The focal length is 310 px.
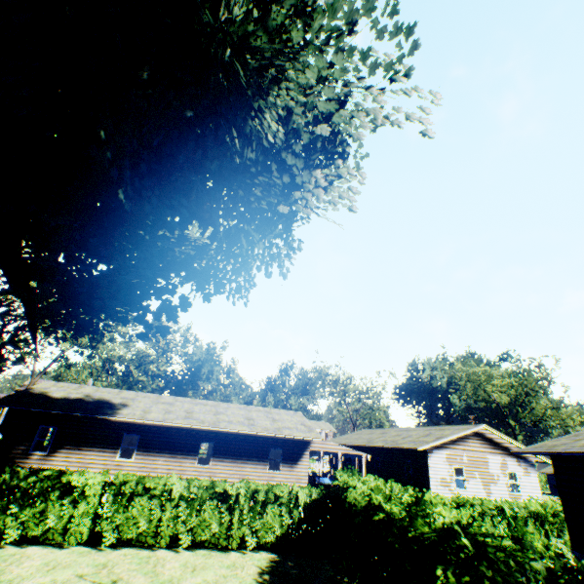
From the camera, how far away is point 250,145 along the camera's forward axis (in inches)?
367

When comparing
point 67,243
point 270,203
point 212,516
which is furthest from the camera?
point 212,516

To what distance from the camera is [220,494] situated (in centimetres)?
1226

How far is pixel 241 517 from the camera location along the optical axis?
12106 mm

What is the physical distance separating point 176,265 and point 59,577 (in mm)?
10708

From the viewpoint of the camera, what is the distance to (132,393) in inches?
1024

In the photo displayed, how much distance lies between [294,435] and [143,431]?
10453 millimetres

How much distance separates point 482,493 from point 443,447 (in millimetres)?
4184

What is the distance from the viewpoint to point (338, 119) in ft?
26.9

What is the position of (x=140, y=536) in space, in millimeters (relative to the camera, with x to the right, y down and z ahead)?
(-5498, 8896, 11325)

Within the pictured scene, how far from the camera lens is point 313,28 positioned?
312 inches

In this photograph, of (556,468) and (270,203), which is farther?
(556,468)

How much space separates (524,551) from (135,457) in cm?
2271

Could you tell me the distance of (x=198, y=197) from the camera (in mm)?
12791

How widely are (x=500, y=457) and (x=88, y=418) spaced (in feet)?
102

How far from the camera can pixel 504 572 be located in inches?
125

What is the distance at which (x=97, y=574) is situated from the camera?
29.3ft

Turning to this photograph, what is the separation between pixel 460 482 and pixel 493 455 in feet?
31.7

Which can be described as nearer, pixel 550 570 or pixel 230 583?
pixel 550 570

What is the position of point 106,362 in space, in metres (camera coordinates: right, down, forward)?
(-34.93, 13.23, 59.16)

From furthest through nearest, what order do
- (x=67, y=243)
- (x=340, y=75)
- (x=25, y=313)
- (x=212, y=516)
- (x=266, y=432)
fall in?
(x=266, y=432)
(x=25, y=313)
(x=212, y=516)
(x=67, y=243)
(x=340, y=75)

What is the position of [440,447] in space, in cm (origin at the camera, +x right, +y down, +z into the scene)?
(1141, 1201, 2375)

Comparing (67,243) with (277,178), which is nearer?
(277,178)
